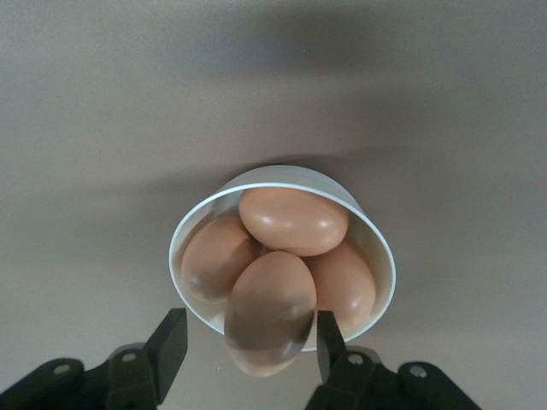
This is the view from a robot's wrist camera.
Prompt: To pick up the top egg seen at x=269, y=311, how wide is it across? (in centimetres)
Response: about 4.1 cm

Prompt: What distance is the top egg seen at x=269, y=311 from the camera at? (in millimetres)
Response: about 148 mm

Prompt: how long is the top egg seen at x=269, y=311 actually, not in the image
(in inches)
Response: about 2.3 in

